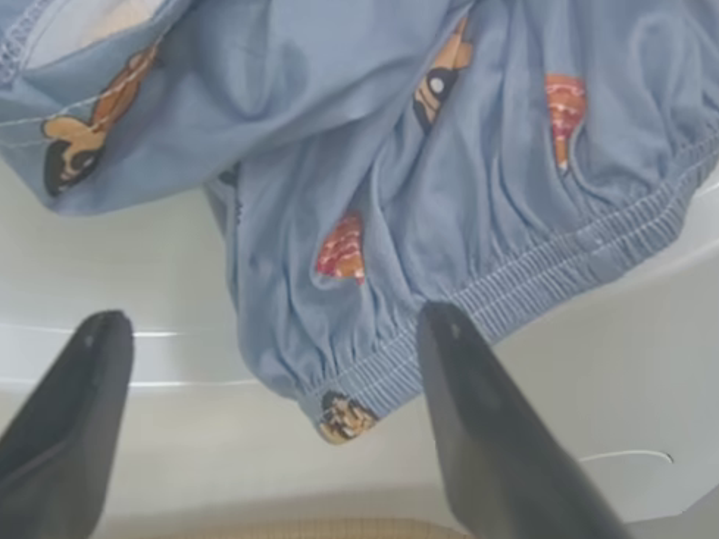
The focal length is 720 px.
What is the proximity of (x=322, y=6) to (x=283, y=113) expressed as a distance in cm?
2.3

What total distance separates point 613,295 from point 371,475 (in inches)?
5.21

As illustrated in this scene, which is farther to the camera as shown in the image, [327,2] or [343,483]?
[343,483]

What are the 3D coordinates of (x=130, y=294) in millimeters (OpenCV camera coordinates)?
(-69, 8, 213)

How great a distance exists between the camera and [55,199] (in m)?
0.16

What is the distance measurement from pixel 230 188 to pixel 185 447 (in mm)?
122

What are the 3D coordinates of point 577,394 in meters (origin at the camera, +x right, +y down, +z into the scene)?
(0.085, 0.049, 0.302)

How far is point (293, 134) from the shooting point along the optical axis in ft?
0.50

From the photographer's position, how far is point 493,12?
0.16 metres

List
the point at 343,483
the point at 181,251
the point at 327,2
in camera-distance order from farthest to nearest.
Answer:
the point at 343,483 > the point at 181,251 > the point at 327,2

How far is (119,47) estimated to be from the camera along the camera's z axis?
0.14 metres

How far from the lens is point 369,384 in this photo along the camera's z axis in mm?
180

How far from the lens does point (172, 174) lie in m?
0.16

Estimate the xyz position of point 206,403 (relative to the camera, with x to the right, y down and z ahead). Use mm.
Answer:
(-51, 44, 237)

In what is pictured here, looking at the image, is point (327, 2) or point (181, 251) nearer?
point (327, 2)

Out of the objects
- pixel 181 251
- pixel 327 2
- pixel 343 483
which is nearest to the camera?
pixel 327 2

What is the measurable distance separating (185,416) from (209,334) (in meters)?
0.03

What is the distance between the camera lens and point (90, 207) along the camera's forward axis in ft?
0.52

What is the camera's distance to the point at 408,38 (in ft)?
0.47

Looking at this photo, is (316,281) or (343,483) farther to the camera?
(343,483)

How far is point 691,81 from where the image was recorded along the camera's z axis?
159 mm

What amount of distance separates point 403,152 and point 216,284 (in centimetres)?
8.2

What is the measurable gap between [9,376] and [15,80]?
0.340ft
